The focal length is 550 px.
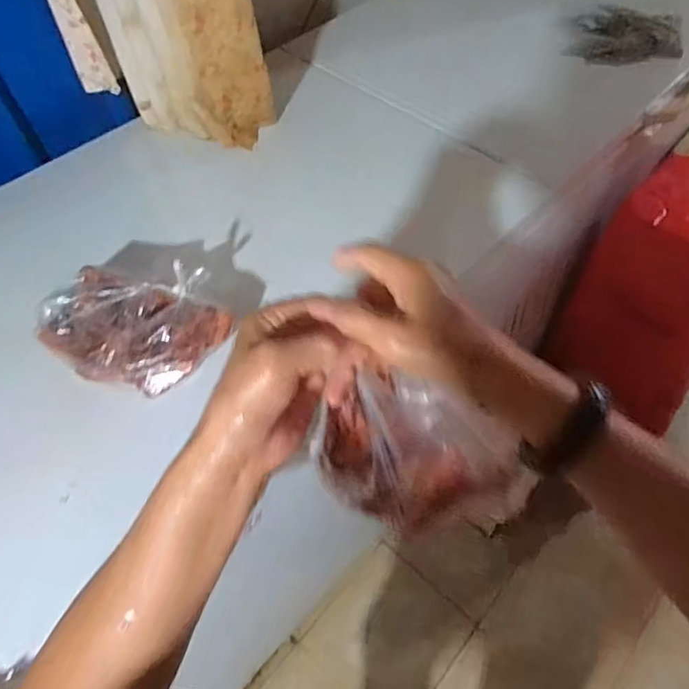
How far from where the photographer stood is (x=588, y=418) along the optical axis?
297 mm

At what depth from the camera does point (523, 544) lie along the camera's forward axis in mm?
1438

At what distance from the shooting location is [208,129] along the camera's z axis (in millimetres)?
1054

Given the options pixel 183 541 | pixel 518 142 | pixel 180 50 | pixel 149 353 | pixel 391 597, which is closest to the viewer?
pixel 183 541

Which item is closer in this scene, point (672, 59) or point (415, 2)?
point (672, 59)

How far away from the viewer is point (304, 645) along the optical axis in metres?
1.447

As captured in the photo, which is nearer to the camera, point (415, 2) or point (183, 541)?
point (183, 541)

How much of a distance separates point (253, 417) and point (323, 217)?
68.4 cm

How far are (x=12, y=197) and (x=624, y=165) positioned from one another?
1.241 metres

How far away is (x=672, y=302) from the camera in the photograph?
42.00 inches

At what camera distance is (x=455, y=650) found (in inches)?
54.96

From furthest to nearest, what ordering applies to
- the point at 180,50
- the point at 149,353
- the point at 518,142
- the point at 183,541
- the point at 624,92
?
the point at 624,92, the point at 518,142, the point at 180,50, the point at 149,353, the point at 183,541

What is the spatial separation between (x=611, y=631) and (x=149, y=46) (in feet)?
5.344

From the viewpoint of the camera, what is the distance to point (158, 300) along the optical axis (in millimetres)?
761

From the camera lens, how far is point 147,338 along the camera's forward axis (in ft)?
2.403

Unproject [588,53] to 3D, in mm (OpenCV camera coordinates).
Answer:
(566, -673, 1157)

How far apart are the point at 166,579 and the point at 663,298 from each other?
3.574ft

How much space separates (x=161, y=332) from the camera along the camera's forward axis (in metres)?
0.722

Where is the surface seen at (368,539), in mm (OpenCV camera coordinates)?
(75, 504, 1480)

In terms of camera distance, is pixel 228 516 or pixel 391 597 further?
pixel 391 597

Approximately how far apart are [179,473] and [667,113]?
47.17 inches

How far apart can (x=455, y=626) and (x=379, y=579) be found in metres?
0.219

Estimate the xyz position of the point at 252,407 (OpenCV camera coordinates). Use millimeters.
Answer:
(-49, 33, 316)
